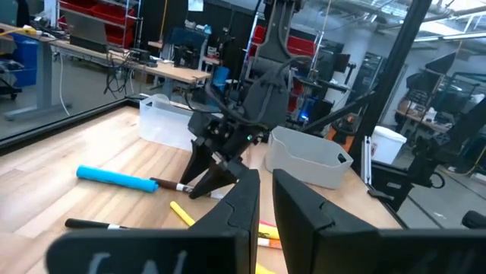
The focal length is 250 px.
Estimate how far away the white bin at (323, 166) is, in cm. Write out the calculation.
Physical size: about 18.3 cm
Edge pixels: (269, 147), (347, 169)
Size in pixels = sqrt((347 - 269)^2 + (169 - 147)^2) = 81 px
Distance from the camera = focal length * physical size / size in pixels = 250 * 18.3 / 81 = 56.5 cm
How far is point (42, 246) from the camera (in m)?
0.254
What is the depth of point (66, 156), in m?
0.416
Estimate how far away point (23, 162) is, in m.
0.371
